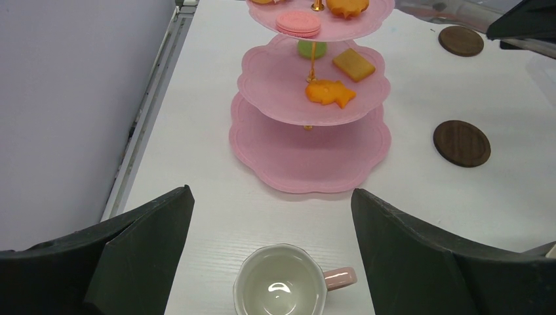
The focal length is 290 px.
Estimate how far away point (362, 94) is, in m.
0.366
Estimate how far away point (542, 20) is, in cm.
25.8
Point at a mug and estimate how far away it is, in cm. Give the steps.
Location: (282, 285)
Edges: (236, 279), (357, 279)
Size in the image = 357 - 236 = 121 px
Actual size ~ 11.6 cm
Distance = focal length * actual size / size in the image = 290 * 11.6 / 121 = 27.8 cm
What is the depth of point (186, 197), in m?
0.137
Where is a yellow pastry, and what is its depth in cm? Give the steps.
Location: (325, 91)
Edges: (306, 87), (354, 97)
Size in the image = sqrt((354 - 306)**2 + (97 - 87)**2) = 49 px
Actual size ~ 6.1 cm
Distance = focal length * actual size / size in the image = 290 * 6.1 / 49 = 36.1 cm
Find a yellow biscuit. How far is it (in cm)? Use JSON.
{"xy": [350, 62], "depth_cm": 39.6}
